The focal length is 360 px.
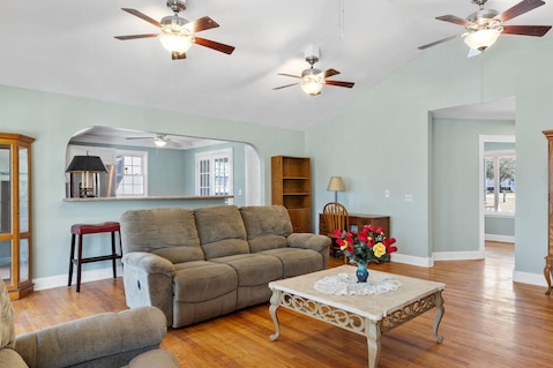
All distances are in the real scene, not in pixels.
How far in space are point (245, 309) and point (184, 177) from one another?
6017 millimetres

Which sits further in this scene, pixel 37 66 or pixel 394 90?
pixel 394 90

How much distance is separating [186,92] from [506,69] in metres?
4.28

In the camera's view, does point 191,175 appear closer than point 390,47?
No

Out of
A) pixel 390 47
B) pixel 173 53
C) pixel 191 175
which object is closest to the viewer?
pixel 173 53

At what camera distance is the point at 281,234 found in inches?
181

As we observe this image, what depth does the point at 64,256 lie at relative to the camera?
15.2ft

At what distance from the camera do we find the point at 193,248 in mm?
3806

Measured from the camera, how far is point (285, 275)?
3.83 metres

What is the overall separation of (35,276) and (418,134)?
5.52 meters

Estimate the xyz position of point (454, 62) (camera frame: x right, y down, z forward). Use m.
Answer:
(2.57, -1.74, 5.05)

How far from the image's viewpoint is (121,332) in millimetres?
1613

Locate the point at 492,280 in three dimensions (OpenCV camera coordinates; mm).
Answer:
(2808, 1261, 4412)

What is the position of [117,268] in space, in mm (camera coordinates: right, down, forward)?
(-2255, 1210, 5196)

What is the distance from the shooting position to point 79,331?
1588mm

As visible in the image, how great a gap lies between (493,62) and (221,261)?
170 inches

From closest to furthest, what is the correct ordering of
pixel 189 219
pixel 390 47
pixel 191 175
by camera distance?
pixel 189 219, pixel 390 47, pixel 191 175

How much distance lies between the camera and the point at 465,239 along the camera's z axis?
585 centimetres

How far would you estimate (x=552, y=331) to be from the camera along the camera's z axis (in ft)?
9.16

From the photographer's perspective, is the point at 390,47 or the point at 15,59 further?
the point at 390,47

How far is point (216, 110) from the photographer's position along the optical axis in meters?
5.74

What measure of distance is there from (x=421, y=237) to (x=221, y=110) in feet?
12.2

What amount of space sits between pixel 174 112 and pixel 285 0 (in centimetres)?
251
